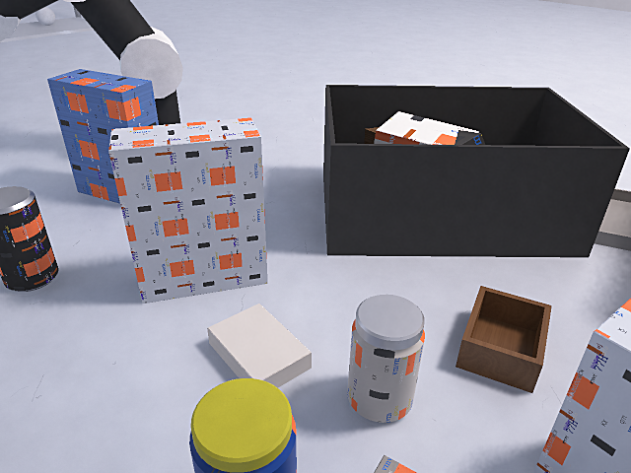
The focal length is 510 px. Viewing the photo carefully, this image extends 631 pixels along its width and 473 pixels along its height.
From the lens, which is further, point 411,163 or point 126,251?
point 126,251

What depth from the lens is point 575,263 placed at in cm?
72.3

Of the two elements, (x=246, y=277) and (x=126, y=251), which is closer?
(x=246, y=277)

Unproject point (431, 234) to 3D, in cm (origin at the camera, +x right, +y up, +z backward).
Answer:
(16.3, 0.3, -71.2)

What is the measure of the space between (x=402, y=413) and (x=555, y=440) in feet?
0.441

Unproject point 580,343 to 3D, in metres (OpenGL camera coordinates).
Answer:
(0.308, -0.124, -0.590)

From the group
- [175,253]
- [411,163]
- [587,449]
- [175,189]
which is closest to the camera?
[587,449]

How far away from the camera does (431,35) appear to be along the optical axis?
201.0 cm

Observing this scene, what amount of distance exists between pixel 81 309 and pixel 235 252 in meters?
0.201

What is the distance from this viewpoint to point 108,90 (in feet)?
2.400

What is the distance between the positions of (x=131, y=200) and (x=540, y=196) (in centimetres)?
52.0

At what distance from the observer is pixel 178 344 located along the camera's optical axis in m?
0.578

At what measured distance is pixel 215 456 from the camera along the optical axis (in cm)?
33.0

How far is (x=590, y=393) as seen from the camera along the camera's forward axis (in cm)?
37.5

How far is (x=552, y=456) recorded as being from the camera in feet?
1.392

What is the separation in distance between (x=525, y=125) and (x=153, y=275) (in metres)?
0.676

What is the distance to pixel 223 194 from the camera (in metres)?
0.586
